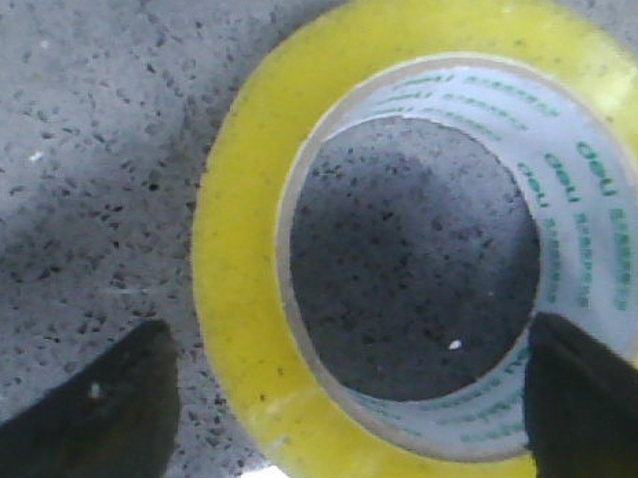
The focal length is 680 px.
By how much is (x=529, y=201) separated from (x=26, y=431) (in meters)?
0.140

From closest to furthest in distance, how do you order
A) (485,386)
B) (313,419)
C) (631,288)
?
(313,419) < (631,288) < (485,386)

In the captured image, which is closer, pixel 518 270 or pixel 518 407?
pixel 518 407

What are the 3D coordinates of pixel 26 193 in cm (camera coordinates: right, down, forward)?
(-6.7, -1.1, 16.1)

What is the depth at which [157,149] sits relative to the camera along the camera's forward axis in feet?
0.545

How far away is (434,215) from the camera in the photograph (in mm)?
178

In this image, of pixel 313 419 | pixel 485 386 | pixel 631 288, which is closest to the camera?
pixel 313 419

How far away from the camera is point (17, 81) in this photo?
0.161 m

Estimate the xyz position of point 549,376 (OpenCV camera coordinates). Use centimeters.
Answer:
(3.6, 2.1, 10.5)

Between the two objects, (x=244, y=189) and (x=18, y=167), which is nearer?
(x=244, y=189)

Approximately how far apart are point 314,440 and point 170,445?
26 mm

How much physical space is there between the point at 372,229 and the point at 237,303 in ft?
0.193

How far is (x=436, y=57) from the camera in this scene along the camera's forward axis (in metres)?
0.133

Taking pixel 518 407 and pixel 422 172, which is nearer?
pixel 518 407

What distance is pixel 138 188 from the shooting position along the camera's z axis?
0.165 metres

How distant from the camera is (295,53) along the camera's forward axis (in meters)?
0.129

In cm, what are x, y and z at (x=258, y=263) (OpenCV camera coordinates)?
(-1.1, 0.4, 12.5)

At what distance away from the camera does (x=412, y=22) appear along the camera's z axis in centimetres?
13.0

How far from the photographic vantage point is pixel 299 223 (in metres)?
0.171

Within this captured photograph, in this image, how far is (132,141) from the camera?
165 mm

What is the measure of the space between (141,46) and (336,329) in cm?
8.5

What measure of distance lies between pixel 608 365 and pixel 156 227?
4.26 inches

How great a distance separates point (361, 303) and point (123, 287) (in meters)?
0.058
